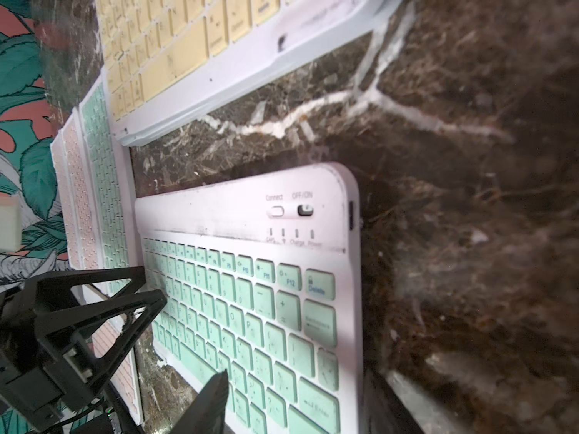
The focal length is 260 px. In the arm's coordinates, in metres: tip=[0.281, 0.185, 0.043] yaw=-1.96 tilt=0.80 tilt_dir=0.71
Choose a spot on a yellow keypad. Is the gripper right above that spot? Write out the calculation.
Yellow keypad: pixel (215, 18)
Going straight down, the gripper lands at: (314, 368)
Gap right in the picture ≈ -0.055 m
Gap up in the picture ≈ 0.140 m
Picture right, in the arm's axes = (cos(yaw), sin(yaw)) = (cos(-1.96), sin(-1.96)) = (-0.379, -0.925)
Picture up, in the arm's axes = (-sin(yaw), cos(yaw)) = (0.925, -0.379)
Move = gap right · picture right + gap up · picture up = -0.055 · (-0.379, -0.925) + 0.140 · (0.925, -0.379) = (0.150, -0.002) m
Target = tip + move = (0.281, 0.185) + (0.150, -0.002) = (0.431, 0.183) m
Length of the move = √(0.150² + (-0.002)²) = 0.150 m
Lined up (within 0.02 m)? 0.150 ≥ 0.02, so no
